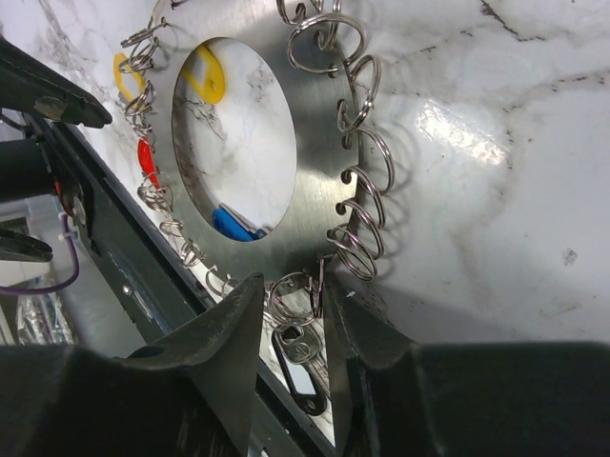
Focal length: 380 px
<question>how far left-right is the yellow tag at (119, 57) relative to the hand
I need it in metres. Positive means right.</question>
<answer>-0.110</answer>
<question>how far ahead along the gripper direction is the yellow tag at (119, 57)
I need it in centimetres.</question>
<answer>15.2</answer>
